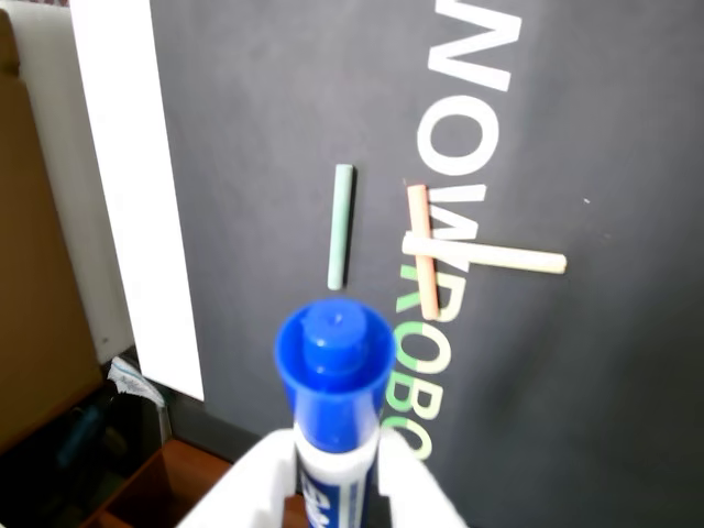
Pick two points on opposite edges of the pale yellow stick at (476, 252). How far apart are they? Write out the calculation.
True span ≈ 8.2 cm
Opposite edges: (403, 242), (566, 265)
Span in pixels = √((566 - 403)² + (265 - 242)²) = 165 px
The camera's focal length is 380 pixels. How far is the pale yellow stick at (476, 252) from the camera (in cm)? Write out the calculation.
Depth = focal length × true span / span in pixels = 380 × 8.2 / 165 = 18.9 cm
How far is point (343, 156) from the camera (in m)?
0.221
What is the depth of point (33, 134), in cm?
33.7
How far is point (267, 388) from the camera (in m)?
0.325
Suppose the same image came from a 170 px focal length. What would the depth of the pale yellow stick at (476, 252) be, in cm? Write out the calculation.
Depth = focal length × true span / span in pixels = 170 × 8.2 / 165 = 8.4 cm
